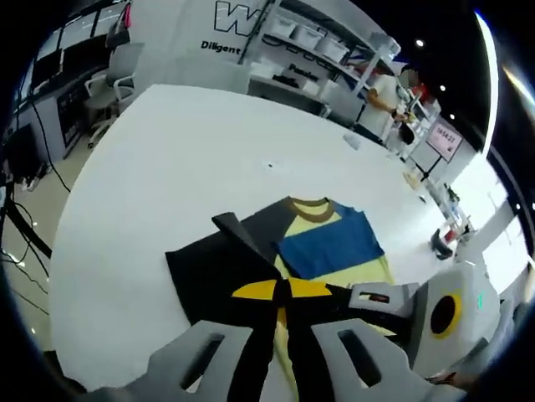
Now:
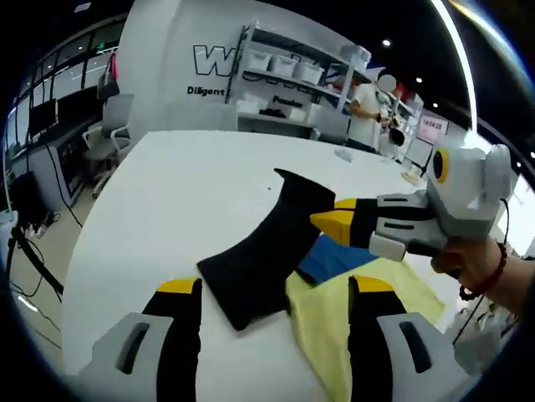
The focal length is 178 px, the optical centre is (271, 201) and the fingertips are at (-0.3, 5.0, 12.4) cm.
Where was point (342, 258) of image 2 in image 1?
[330, 257]
